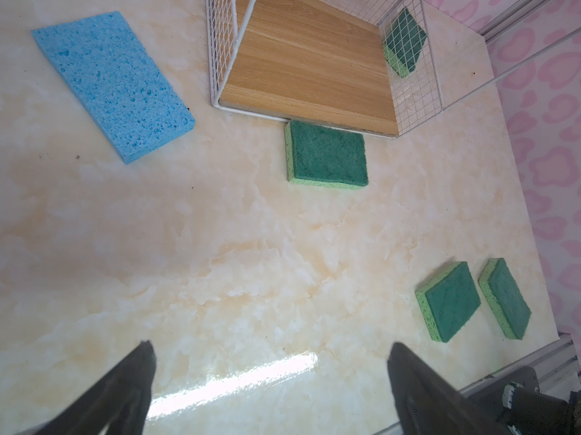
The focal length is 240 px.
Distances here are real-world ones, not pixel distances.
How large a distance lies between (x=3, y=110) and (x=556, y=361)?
92.0 cm

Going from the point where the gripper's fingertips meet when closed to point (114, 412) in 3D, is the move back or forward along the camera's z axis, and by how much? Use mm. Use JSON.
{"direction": "back", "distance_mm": 29}

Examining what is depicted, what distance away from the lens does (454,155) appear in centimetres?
50.1

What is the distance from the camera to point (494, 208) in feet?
1.767

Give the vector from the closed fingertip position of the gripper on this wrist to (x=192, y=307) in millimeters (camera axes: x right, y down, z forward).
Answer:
(-84, 29, 126)

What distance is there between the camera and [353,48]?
38.8 cm

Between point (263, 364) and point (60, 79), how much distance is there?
1.024 ft

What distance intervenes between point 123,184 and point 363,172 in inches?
10.99

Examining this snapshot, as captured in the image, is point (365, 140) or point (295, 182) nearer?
point (295, 182)

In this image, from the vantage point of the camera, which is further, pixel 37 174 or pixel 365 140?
pixel 365 140

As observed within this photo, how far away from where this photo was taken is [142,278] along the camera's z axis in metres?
0.205

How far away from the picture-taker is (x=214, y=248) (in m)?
0.241

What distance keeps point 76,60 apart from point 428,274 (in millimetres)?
490

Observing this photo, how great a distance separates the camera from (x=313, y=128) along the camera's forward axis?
1.009 feet

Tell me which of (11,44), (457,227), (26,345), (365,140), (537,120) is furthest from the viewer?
(537,120)

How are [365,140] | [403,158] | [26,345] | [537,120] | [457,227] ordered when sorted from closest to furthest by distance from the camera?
[26,345] → [365,140] → [403,158] → [457,227] → [537,120]

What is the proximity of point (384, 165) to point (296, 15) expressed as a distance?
239mm

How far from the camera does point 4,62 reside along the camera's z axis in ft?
0.596

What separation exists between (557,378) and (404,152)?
1.749 ft

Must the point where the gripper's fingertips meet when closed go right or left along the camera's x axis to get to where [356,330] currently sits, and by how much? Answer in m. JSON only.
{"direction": "right", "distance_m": 0.087}

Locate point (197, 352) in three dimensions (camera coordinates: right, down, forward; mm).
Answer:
(-85, 115, 217)

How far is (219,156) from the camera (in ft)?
0.855

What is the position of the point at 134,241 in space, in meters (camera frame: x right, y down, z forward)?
(-0.139, 0.021, 0.207)

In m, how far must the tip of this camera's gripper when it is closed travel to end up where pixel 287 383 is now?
0.194

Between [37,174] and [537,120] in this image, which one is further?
[537,120]

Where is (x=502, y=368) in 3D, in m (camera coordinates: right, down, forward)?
(0.358, 0.240, 0.446)

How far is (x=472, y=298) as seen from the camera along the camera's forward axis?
0.405m
